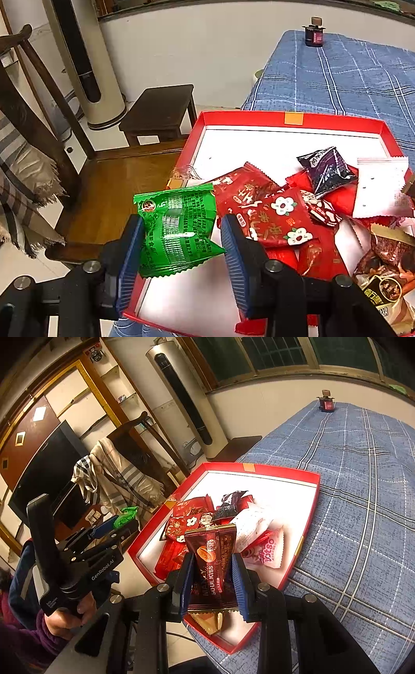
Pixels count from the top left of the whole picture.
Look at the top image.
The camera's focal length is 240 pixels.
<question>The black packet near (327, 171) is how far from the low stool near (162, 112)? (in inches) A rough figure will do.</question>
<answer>Estimated: 33 inches.</answer>
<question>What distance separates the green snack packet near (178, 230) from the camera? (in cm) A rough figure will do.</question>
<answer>I'd say 11 centimetres.</answer>
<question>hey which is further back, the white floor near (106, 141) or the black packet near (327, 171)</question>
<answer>The white floor is the more distant one.</answer>
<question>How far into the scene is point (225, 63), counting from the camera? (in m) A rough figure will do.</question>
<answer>Its depth is about 1.57 metres.</answer>
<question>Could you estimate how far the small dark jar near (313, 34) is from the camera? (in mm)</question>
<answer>Depth: 580 millimetres.</answer>
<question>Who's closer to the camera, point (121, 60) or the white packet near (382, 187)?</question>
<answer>It's the white packet near (382, 187).</answer>
